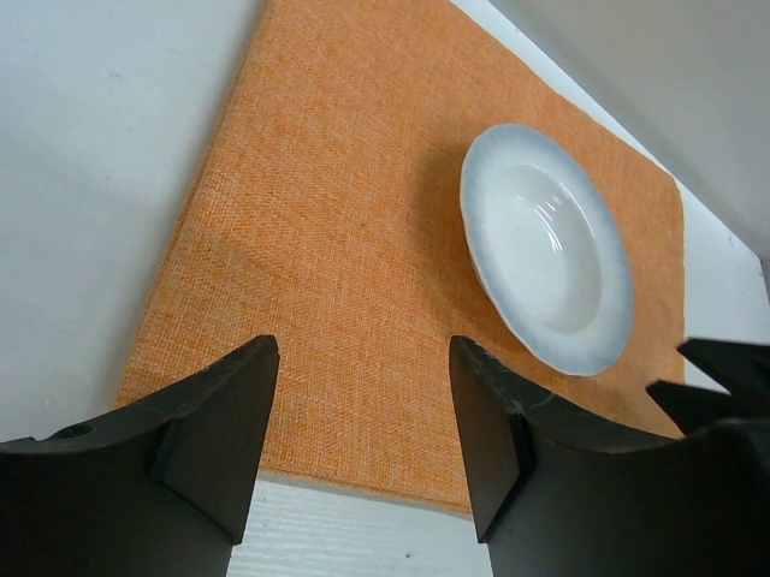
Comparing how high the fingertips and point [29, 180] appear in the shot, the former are lower.
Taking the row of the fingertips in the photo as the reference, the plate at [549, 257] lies above it.
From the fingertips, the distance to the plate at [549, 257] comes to 25.2 cm.
